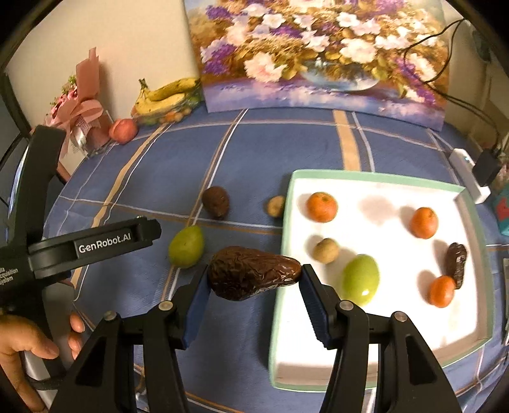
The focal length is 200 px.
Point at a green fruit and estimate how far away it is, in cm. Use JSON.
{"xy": [186, 246], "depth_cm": 19.8}
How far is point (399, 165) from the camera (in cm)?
23.4
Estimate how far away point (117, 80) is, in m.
0.409
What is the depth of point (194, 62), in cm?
37.7
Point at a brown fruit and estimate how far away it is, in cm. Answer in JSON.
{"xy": [216, 202], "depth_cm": 23.1}
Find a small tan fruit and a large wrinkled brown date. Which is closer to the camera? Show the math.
Small tan fruit: pixel (275, 206), depth ≈ 21.9 cm
Large wrinkled brown date: pixel (253, 273), depth ≈ 10.5 cm
Comparison: 10.5 < 21.9
Closer: large wrinkled brown date
